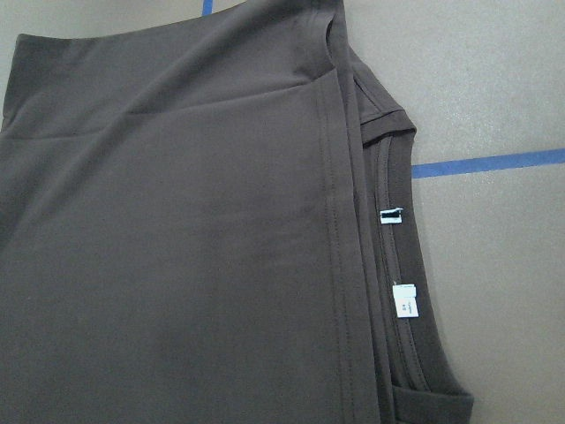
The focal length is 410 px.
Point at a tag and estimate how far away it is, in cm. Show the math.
Pixel: (403, 291)
Edge pixels: (403, 285), (407, 317)
Apparent size = √((407 - 403)² + (317 - 285)²) = 32 px
Actual size ≈ 1.9 cm
Distance from the camera = focal length × actual size / apparent size = 410 × 1.9 / 32 = 24.3 cm
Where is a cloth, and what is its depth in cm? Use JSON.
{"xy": [203, 264], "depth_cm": 28.8}
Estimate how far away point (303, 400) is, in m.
0.237
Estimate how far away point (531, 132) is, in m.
0.265
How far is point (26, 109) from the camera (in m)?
0.398
